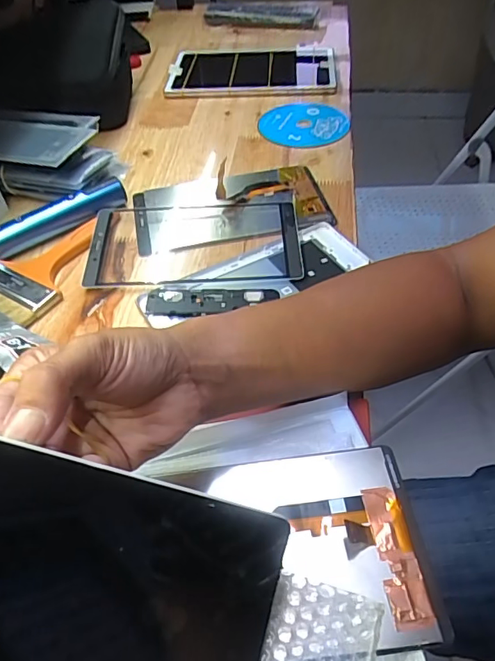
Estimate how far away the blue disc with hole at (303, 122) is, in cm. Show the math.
Opposite edges: (257, 125), (350, 125)
Physical size: about 12.0 cm
Apparent size = 350 - 257 = 93 px
Focal length: about 490 px
Distance from the camera = focal length * physical size / apparent size = 490 * 12.0 / 93 = 63.2 cm
